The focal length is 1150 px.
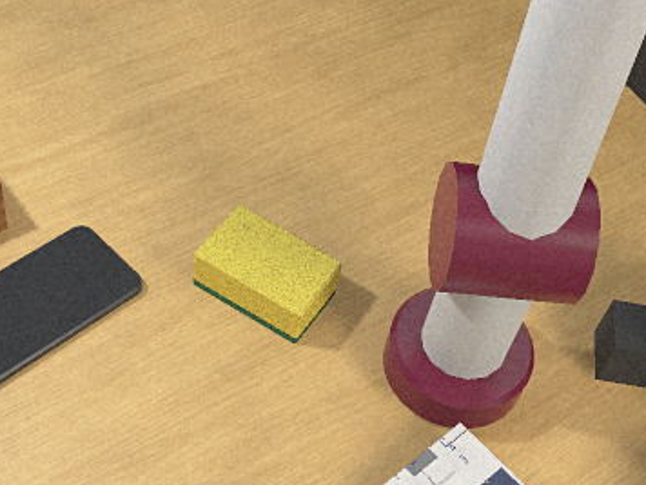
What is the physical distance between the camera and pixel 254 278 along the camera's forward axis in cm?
80.4

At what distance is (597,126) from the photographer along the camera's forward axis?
61.4 cm

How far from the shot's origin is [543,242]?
0.67m

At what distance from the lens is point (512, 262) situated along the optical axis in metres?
0.67

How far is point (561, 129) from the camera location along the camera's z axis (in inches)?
24.02

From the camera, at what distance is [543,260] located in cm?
66.9

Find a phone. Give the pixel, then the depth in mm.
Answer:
(24,311), 797 mm

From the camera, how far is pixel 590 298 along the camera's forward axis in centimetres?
88.3
